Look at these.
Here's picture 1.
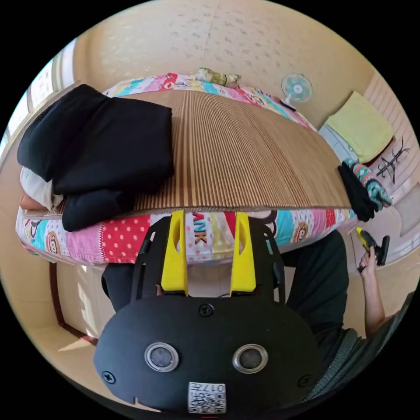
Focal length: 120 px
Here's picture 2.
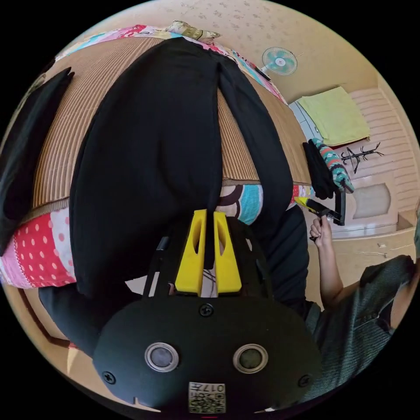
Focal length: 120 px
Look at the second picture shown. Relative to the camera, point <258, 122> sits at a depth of 30.2 cm.
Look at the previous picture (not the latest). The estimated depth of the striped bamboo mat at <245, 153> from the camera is 40.8 cm.
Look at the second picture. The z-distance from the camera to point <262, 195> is 31.4 cm.
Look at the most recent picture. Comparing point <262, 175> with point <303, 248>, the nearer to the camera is point <262, 175>.
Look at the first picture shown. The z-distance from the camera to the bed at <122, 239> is 23.1 cm.
